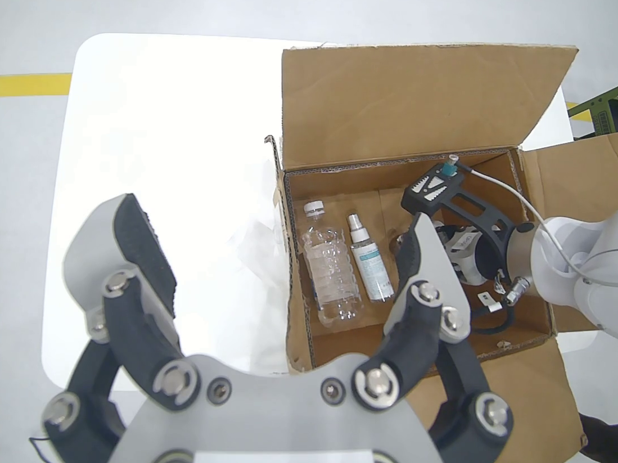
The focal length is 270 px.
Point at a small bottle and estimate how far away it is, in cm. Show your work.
Location: (365, 252)
Edges: (351, 215), (384, 301)
Size in the image = √((384 − 351)² + (301 − 215)²) = 92 px
True size ≈ 13.9 cm
Depth = focal length × true size / size in the image = 270 × 13.9 / 92 = 40.8 cm
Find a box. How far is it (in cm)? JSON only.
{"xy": [368, 118], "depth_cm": 26.2}
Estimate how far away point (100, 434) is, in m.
0.061
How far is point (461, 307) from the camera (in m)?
0.081
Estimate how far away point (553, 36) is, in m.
1.407
